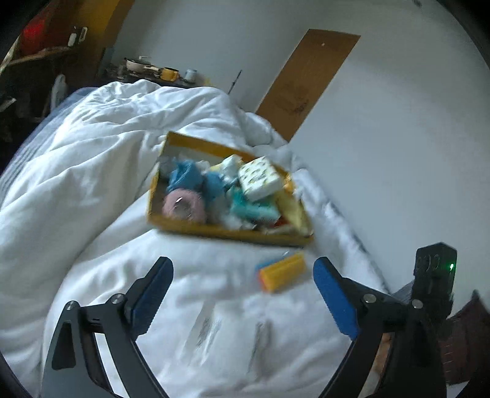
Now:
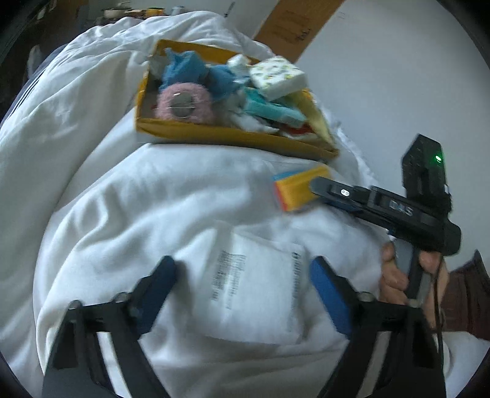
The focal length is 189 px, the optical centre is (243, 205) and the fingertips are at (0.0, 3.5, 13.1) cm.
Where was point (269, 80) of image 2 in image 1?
[251, 185]
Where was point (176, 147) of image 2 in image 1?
[177, 237]
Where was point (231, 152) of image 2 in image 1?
[218, 245]
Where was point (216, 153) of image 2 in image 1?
[206, 247]
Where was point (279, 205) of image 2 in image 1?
[258, 287]
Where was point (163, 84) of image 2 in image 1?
[169, 186]
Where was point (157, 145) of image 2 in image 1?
[163, 233]
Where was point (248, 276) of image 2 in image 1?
[222, 335]
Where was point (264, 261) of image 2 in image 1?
[235, 327]
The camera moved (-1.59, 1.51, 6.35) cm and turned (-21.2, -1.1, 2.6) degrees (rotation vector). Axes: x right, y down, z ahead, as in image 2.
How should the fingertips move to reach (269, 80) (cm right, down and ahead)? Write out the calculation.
Match in image 1: (251, 185)
Lens distortion: too large to triangulate
Depth by eye ≈ 18.1 cm
Right of the camera ≈ 3.0 cm
Down from the camera ≈ -14.4 cm
Offset = (right, down, depth) - fingertips = (3.0, -14.4, 18.1) - (0.0, 3.5, 13.1) = (3.0, -17.9, 5.0) cm
Is that point where the fingertips would close? no
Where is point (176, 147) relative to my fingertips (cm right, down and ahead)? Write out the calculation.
Match in image 1: (177, 237)
Lens distortion: too large to triangulate
Depth by eye ≈ 16.1 cm
Right of the camera ≈ -6.2 cm
Down from the camera ≈ -5.4 cm
Offset = (right, down, depth) - fingertips = (-6.2, -5.4, 16.1) - (0.0, 3.5, 13.1) = (-6.2, -8.9, 3.0) cm
Is that point where the fingertips would close? no
